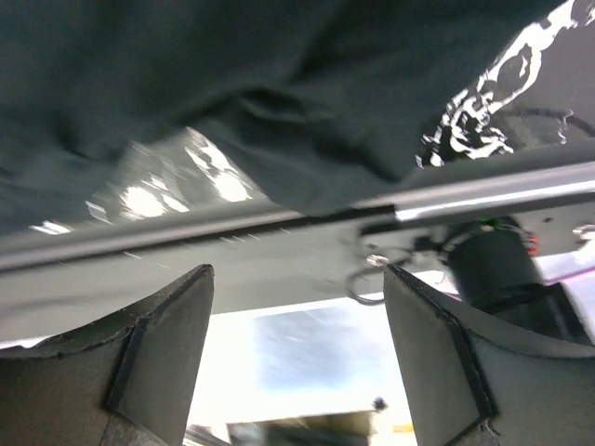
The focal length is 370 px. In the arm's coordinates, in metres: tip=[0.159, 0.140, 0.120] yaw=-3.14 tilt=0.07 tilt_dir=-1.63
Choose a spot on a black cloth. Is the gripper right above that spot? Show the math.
Black cloth: at (314, 92)
Where the gripper would land: (296, 167)
Gap right in the picture ≈ 0.008 m
Gap up in the picture ≈ 0.046 m
Picture right, in the arm's axes = (cos(yaw), sin(yaw)) = (cos(-3.14), sin(-3.14)) = (-1.000, -0.002)
Picture up, in the arm's axes = (-sin(yaw), cos(yaw)) = (0.002, -1.000)
Move = gap right × picture right + gap up × picture up = 0.008 × (-1.000, -0.002) + 0.046 × (0.002, -1.000) = (-0.008, -0.046) m
Goal = tip + move = (0.159, 0.140) + (-0.008, -0.046) = (0.151, 0.094) m
Distance to move = √((-0.008)² + (-0.046)²) = 0.047 m
Lined up (within 0.02 m)? 0.047 ≥ 0.02, so no
